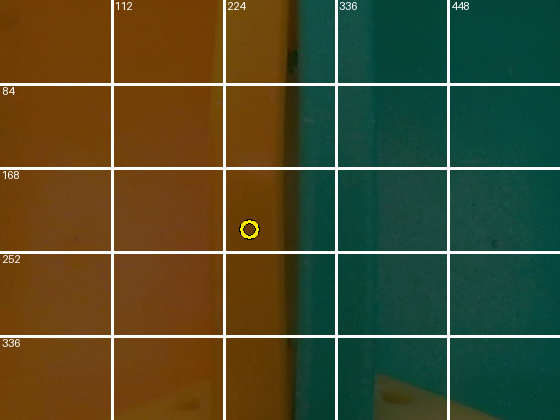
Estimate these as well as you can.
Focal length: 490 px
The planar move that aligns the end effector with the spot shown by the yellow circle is 6 millimeters left and 42 millimeters up.
